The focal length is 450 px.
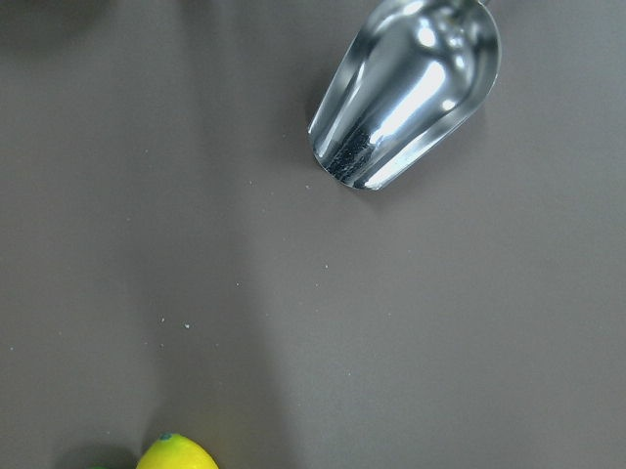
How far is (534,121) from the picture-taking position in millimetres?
349

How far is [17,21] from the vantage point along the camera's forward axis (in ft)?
1.14

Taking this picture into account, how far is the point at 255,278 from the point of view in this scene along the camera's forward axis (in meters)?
0.36

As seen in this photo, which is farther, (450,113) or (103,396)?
(103,396)

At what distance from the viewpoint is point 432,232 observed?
1.160 ft

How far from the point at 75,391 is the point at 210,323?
12.2cm

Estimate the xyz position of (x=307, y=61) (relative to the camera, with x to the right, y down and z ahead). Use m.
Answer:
(-0.005, -0.133, 0.348)

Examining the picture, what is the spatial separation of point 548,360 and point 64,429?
391 mm

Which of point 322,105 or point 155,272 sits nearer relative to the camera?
point 322,105

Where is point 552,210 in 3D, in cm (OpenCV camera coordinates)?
(18.5, -1.8, 35.2)

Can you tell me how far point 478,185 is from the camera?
35.2cm

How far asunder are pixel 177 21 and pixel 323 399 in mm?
316

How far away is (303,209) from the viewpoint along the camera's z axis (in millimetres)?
353

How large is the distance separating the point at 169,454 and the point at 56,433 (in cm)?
11.1

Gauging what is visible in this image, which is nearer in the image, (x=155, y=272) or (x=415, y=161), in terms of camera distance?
(x=415, y=161)

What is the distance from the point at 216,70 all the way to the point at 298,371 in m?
0.24

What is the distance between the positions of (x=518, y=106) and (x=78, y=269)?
366 millimetres

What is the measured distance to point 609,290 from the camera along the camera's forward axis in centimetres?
35.5

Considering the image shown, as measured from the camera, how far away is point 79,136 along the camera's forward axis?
351mm

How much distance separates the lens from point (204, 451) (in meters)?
0.34

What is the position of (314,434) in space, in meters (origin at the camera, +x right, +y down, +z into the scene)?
(0.000, 0.161, 0.362)
